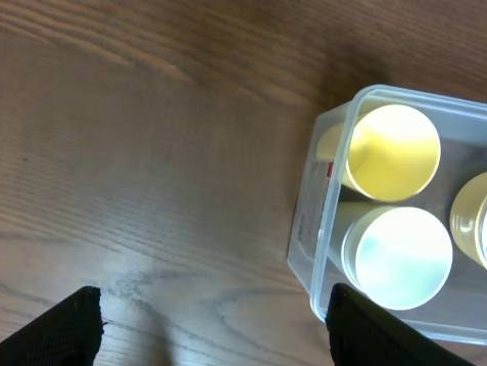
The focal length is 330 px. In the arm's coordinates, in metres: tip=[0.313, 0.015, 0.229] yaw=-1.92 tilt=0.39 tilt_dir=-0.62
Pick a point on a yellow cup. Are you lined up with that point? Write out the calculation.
Yellow cup: at (394, 153)
Going straight down, the gripper lands at: (181, 198)
Error right in the image ≈ 0.189 m
Error up in the image ≈ 0.047 m
Image right, in the arm's axes = (cos(yaw), sin(yaw)) = (cos(-1.92), sin(-1.92)) = (-0.342, -0.940)
Image up, in the arm's axes = (-sin(yaw), cos(yaw)) = (0.940, -0.342)
Move = error right × image right + error up × image up = 0.189 × (-0.342, -0.940) + 0.047 × (0.940, -0.342) = (-0.020, -0.194) m
Target = tip + move = (0.313, 0.015) + (-0.020, -0.194) = (0.293, -0.179) m
Distance to move = √((-0.020)² + (-0.194)²) = 0.195 m
Lined up (within 0.02 m)? 0.195 ≥ 0.02, so no
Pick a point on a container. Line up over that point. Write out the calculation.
Container: at (478, 311)
Going straight down, the gripper lands at: (181, 198)
Error right in the image ≈ 0.340 m
Error up in the image ≈ -0.130 m
Image right, in the arm's axes = (cos(yaw), sin(yaw)) = (cos(-1.92), sin(-1.92)) = (-0.342, -0.940)
Image up, in the arm's axes = (-sin(yaw), cos(yaw)) = (0.940, -0.342)
Move = error right × image right + error up × image up = 0.340 × (-0.342, -0.940) + (-0.130) × (0.940, -0.342) = (-0.238, -0.275) m
Target = tip + move = (0.313, 0.015) + (-0.238, -0.275) = (0.075, -0.260) m
Distance to move = √((-0.238)² + (-0.275)²) = 0.364 m
Lined up to begin with (within 0.02 m)? 0.364 ≥ 0.02, so no
